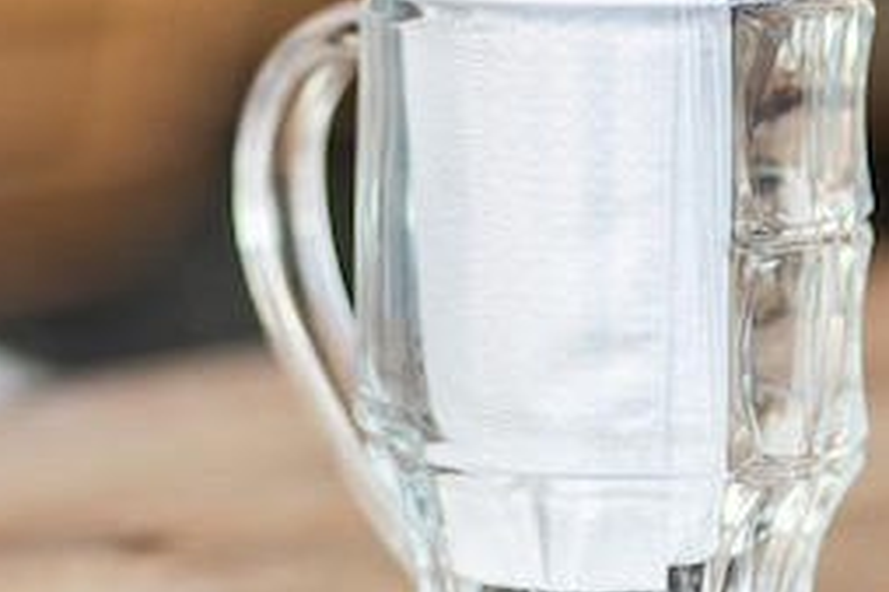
The mug handle at [302, 239]: how wide? Measure in cm. 1.7 cm
Give me a length estimate for the mug handle at [302, 239]. Measure in cm. 9.7 cm
